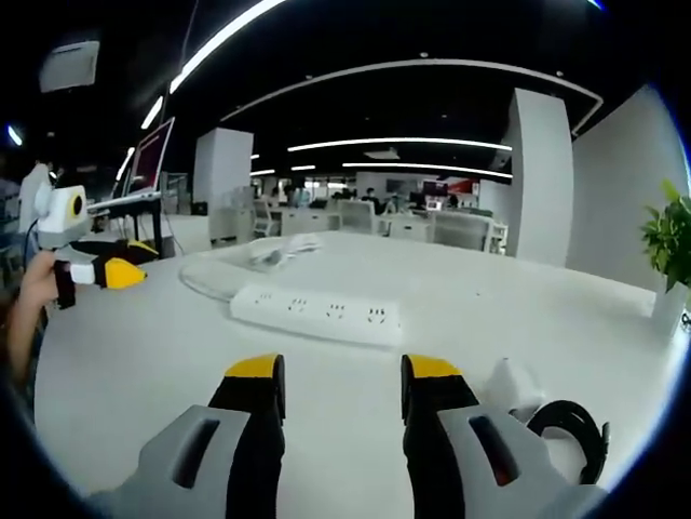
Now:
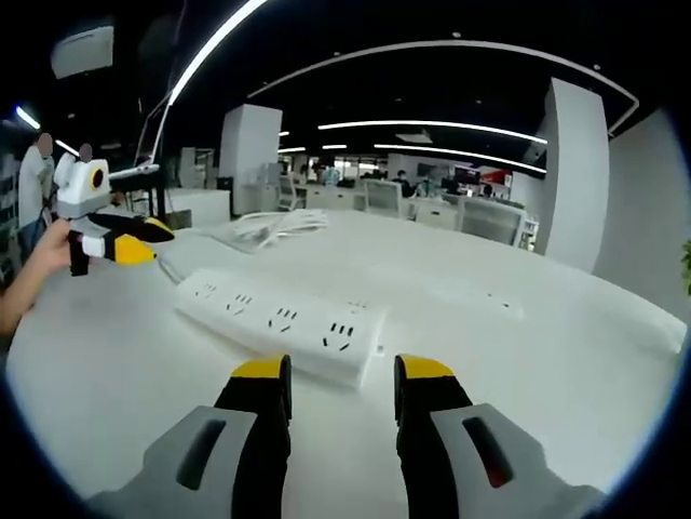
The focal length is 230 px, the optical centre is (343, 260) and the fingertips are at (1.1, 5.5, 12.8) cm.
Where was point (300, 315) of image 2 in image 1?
[346, 307]
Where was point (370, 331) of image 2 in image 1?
[395, 311]
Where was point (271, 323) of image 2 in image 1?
[328, 315]
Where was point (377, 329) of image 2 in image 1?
[398, 310]
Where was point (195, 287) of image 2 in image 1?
[251, 300]
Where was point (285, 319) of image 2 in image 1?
[337, 310]
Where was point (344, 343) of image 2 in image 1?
[381, 319]
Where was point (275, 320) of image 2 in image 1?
[331, 312]
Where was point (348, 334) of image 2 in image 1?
[382, 314]
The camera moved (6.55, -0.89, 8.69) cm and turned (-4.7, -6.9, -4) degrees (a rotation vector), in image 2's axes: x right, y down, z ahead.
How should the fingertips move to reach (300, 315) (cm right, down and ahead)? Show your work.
In image 1: (346, 307)
Lens distortion: small
With the camera's turn undone = (346, 307) rotated by (4.7, 6.9, 4) degrees = (371, 289)
Parallax in x = 371 − 300 = 71 px
Pixels from centre = 371 − 343 = 28 px
Depth = (focal length × move right − pixels from centre × move ahead) ÷ parallax = (230 × 6.55 − 28 × 8.69) ÷ 71 = (1506.5 − 243.32) ÷ 71 = 1263.18 ÷ 71 = 17.8 cm
Right of the camera = (x − centre x) × depth ÷ focal length = (300 − 343) × 17.8 ÷ 230 = -3.3 cm
Down from the camera = (y − centre y) × depth ÷ focal length = (315 − 260) × 17.8 ÷ 230 = 4.3 cm
Offset = (right, down, depth) − fingertips = (-3.3, 4.3, 17.8) − (1.1, 5.5, 12.8) = (-4.4, -1.2, 5.0) cm
If I closed now, would that point be between the fingertips? no
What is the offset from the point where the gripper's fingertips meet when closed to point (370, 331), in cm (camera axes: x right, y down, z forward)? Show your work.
In image 1: (395, 311)
Lens distortion: small
With the camera's turn undone = (395, 311) rotated by (4.7, 6.9, 4) degrees = (421, 297)
Parallax in x = 421 − 370 = 51 px
Pixels from centre = 421 − 343 = 78 px
Depth = (focal length × move right − pixels from centre × move ahead) ÷ parallax = (230 × 6.55 − 78 × 8.69) ÷ 51 = (1506.5 − 677.82) ÷ 51 = 828.68 ÷ 51 = 16.2 cm
Right of the camera ≈ 2.0 cm
Down from the camera ≈ 5.3 cm
Offset = (right, down, depth) − fingertips = (2.0, 5.3, 16.2) − (1.1, 5.5, 12.8) = (0.9, -0.2, 3.4) cm
If I closed now, would that point be between the fingertips? no
